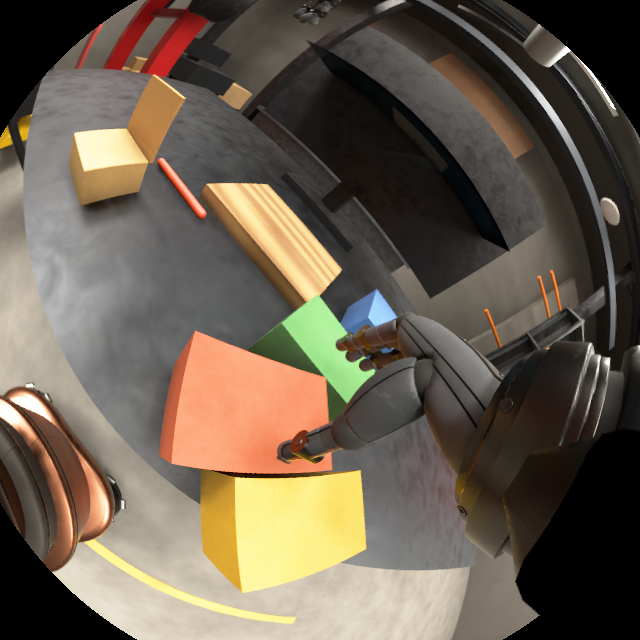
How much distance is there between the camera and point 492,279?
339.2cm

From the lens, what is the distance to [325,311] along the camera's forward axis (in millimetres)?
273

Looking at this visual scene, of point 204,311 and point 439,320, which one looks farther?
point 439,320

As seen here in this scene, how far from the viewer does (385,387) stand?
75mm

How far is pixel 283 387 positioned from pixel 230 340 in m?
0.111

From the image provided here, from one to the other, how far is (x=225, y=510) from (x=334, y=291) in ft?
1.470

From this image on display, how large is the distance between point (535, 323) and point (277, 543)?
5.489 m

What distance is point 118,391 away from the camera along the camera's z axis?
0.423ft

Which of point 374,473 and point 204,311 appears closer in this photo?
point 204,311

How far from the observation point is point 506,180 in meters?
0.423

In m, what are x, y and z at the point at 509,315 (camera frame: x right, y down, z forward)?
(4.047, -0.096, 3.531)

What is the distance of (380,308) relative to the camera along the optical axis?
16.67 inches

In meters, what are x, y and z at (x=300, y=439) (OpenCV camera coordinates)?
(-0.010, 0.060, 0.100)

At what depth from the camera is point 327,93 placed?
0.467 m

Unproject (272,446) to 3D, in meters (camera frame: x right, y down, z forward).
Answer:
(-0.034, 0.090, 0.138)

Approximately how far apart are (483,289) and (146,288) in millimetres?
4848

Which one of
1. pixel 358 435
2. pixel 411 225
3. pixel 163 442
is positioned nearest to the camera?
pixel 358 435

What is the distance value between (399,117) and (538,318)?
5126mm

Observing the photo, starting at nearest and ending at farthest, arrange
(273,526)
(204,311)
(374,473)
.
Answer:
1. (273,526)
2. (204,311)
3. (374,473)

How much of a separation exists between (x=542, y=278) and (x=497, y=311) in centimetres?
132.6

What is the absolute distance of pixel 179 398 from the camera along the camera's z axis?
0.110 meters

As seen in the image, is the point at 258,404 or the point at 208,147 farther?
the point at 208,147

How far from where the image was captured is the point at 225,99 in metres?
2.248
